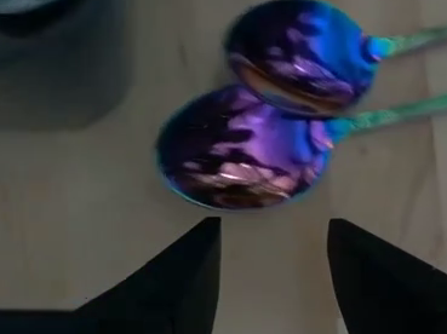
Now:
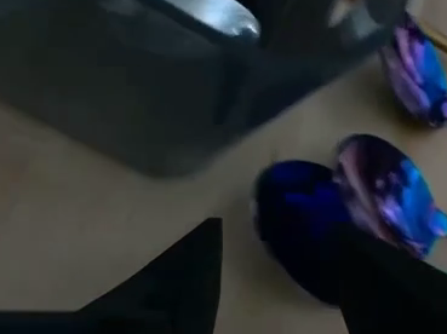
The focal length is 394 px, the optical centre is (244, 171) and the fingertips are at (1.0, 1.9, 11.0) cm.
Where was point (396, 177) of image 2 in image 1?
[298, 32]
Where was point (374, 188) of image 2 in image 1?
[268, 60]
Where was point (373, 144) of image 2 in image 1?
[254, 14]
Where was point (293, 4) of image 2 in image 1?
out of view
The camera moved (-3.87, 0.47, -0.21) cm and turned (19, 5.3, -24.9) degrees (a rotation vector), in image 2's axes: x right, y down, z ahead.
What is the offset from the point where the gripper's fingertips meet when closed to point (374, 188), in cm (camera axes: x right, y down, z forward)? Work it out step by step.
In image 1: (268, 60)
Lens distortion: small
Corrected for the turn = (268, 60) rotated by (-19, -5.3, 24.9) degrees = (247, 202)
Shift in x = 247 - 374 = -127 px
Pixels from centre = 247 - 244 = 3 px
Depth = (focal length * move right - pixels from centre * move ahead) / shift = (394 * (-3.87) - 3 * (-0.21)) / (-127) = (-1524.78 - (-0.63)) / (-127) = -1524.15 / (-127) = 12.0 cm
Right of the camera = (x - centre x) * depth / focal length = (374 - 244) * 12.0 / 394 = 4.0 cm
Down from the camera = (y - centre y) * depth / focal length = (188 - 171) * 12.0 / 394 = 0.5 cm
Offset = (right, down, depth) - fingertips = (4.0, 0.5, 12.0) - (1.0, 1.9, 11.0) = (3.0, -1.4, 1.0) cm
Is that point where the fingertips would close? maybe
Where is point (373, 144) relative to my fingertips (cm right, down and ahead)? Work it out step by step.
In image 1: (254, 14)
Lens distortion: small
Corrected for the turn = (254, 14) rotated by (-19, -5.3, 24.9) degrees = (253, 158)
Shift in x = 253 - 373 = -120 px
Pixels from centre = 253 - 244 = 9 px
Depth = (focal length * move right - pixels from centre * move ahead) / shift = (394 * (-3.87) - 9 * (-0.21)) / (-120) = (-1524.78 - (-1.89)) / (-120) = -1522.89 / (-120) = 12.7 cm
Right of the camera = (x - centre x) * depth / focal length = (373 - 244) * 12.7 / 394 = 4.2 cm
Down from the camera = (y - centre y) * depth / focal length = (144 - 171) * 12.7 / 394 = -0.9 cm
Offset = (right, down, depth) - fingertips = (4.2, -0.9, 12.7) - (1.0, 1.9, 11.0) = (3.2, -2.8, 1.7) cm
Is that point where the fingertips would close? no
